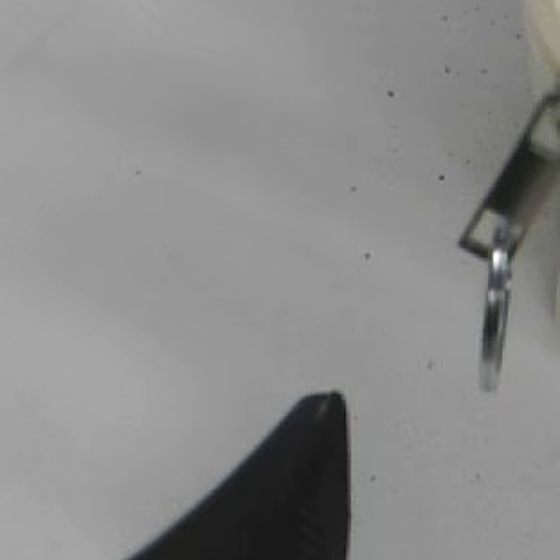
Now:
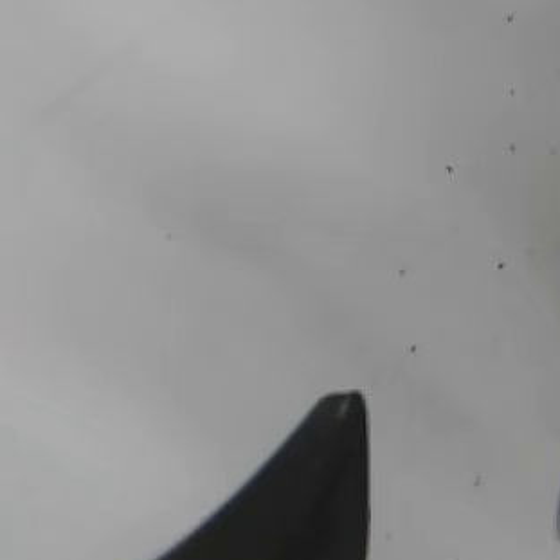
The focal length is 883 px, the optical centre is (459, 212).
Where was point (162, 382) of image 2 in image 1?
[147, 306]
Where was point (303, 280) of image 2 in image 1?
[265, 205]
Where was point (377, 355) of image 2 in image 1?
[338, 266]
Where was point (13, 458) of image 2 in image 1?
[19, 383]
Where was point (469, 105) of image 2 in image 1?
[405, 32]
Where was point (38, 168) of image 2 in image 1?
[9, 122]
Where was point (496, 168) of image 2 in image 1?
[434, 89]
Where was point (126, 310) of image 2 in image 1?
[107, 245]
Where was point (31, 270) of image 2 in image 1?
[15, 216]
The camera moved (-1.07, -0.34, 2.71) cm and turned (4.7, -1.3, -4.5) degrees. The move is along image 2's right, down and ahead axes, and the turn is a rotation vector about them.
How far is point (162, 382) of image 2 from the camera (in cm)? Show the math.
Same point in image 1: (147, 306)
Lens distortion: small
Corrected for the turn = (147, 306) rotated by (-4.7, 1.3, 4.5) degrees = (157, 355)
Shift in y = 355 − 382 = -27 px
Pixels from centre = 355 − 212 = 143 px
Depth = (focal length × move down − pixels from centre × move ahead) / shift = (883 × (-0.34) − 143 × 2.71) / (-27) = (-300.22 − 387.53) / (-27) = -687.75 / (-27) = 25.5 cm
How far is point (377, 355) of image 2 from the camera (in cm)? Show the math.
Same point in image 1: (338, 266)
Lens distortion: small
Corrected for the turn = (338, 266) rotated by (-4.7, 1.3, 4.5) degrees = (351, 330)
Shift in x = 351 − 377 = -26 px
Pixels from centre = 351 − 459 = -108 px
Depth = (focal length × move right − pixels from centre × move ahead) / shift = (883 × (-1.07) − (-108) × 2.71) / (-26) = (-944.81 − (-292.68)) / (-26) = -652.13 / (-26) = 25.1 cm
